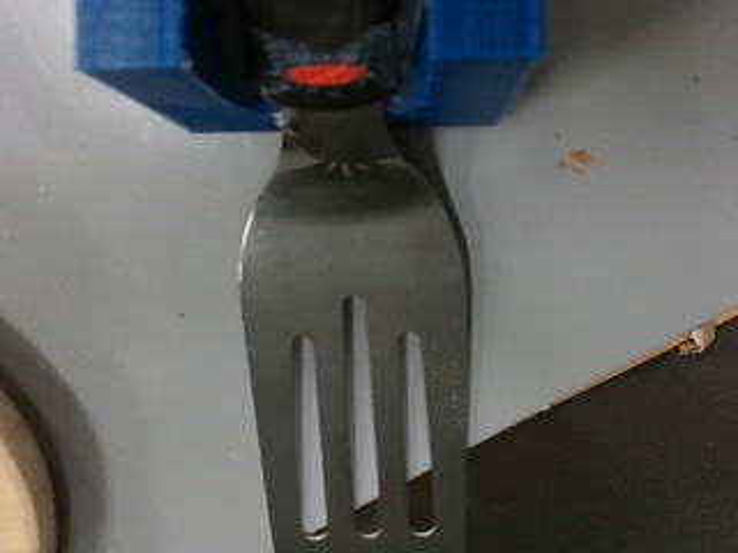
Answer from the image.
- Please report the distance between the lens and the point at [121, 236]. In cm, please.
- 13.2 centimeters
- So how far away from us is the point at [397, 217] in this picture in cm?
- 12.5 centimeters
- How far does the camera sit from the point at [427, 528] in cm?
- 15.4 centimeters
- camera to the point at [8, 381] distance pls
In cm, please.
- 14.2 centimeters
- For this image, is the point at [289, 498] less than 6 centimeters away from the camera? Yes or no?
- no
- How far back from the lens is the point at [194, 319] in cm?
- 13.7 centimeters
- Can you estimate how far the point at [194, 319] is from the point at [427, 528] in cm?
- 6.8 centimeters
